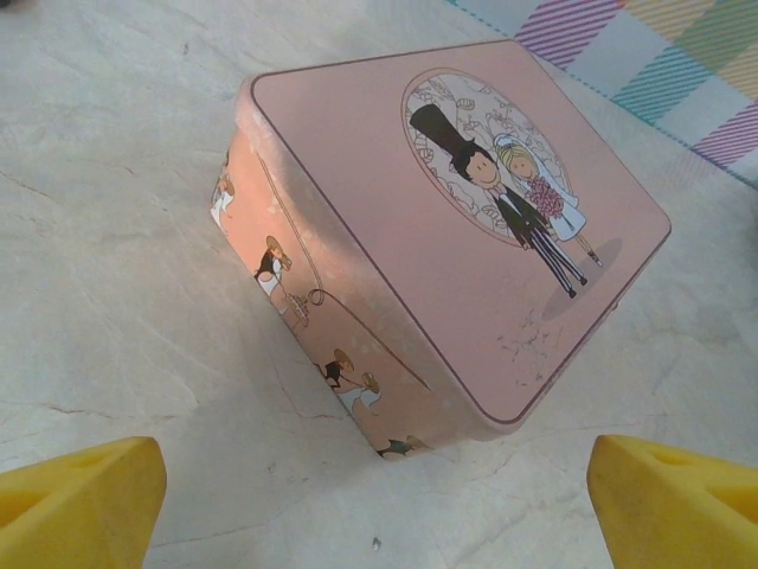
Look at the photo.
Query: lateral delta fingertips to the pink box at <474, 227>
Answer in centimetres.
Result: 4.7 right
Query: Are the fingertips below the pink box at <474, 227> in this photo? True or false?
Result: True.
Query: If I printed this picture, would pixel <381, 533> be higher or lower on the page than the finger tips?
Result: Lower.
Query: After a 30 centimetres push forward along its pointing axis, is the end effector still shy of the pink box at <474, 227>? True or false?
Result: False.
